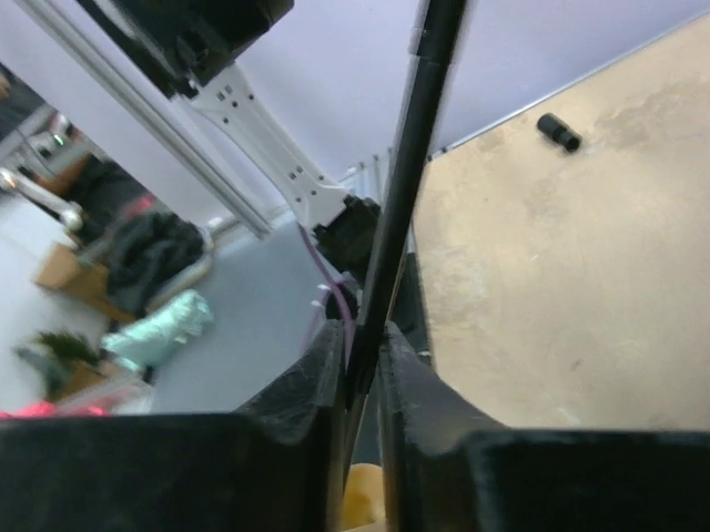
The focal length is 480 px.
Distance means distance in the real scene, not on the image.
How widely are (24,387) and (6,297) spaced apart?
1.545ft

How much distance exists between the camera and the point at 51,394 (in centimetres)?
237.6

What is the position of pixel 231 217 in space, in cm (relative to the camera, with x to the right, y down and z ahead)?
(-25.9, -10.1, 102.3)

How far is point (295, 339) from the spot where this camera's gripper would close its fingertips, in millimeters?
555

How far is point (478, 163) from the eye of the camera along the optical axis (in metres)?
0.72

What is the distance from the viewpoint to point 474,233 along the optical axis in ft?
2.07

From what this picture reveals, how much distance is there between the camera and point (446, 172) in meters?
0.75

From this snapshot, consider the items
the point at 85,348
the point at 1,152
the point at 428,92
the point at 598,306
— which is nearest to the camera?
the point at 428,92

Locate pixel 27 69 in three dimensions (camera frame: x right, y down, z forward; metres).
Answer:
(-0.603, -0.363, 0.901)

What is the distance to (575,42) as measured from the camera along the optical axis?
715mm

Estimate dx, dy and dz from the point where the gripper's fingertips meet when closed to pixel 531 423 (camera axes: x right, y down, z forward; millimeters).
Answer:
(160, 117, 287)

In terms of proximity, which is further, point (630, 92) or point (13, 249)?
point (13, 249)

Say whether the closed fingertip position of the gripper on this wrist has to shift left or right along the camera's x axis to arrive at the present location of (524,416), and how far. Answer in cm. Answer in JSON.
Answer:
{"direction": "right", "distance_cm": 15.6}

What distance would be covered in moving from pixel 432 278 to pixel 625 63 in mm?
418

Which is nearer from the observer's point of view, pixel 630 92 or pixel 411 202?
pixel 411 202

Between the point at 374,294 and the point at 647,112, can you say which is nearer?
the point at 374,294

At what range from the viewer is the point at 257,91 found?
79.3 centimetres

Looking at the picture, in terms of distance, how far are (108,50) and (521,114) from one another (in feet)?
2.08

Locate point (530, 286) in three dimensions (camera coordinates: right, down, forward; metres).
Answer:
(0.195, 0.023, 0.528)

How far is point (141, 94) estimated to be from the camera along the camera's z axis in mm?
784

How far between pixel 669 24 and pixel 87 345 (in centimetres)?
275.0

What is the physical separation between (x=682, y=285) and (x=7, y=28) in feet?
3.46

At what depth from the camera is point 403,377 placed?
0.320 ft

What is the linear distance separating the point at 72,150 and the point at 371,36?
80.5 centimetres

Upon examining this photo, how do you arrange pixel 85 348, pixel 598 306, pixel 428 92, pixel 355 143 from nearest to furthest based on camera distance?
pixel 428 92, pixel 598 306, pixel 355 143, pixel 85 348

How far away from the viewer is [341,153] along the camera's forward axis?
2.877 ft

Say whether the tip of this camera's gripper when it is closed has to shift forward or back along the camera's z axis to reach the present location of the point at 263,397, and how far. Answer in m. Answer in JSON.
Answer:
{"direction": "back", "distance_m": 0.060}
